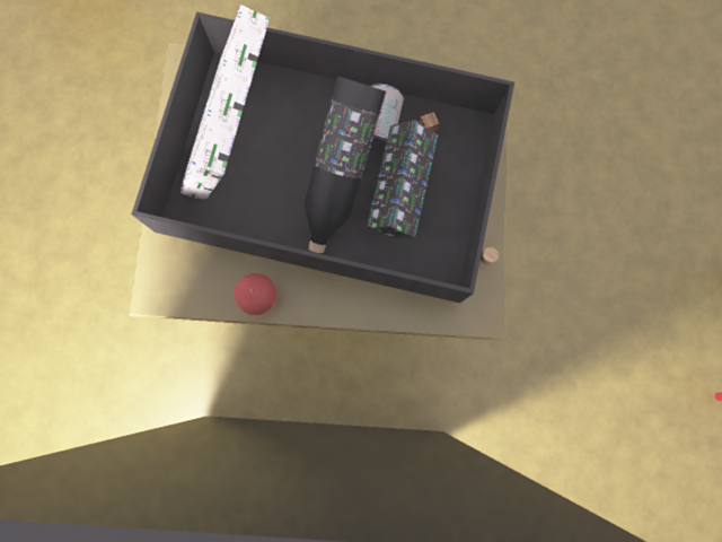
What is the direct line distance between the bottle seen at (341, 158) and the box seen at (402, 180) in mm? Answer: 115
Give me the range from the camera to the bottle seen at (341, 158). Answer in mm. Answer: 975
Need the farther of point (690, 10) and point (362, 71) from the camera. Answer: point (690, 10)
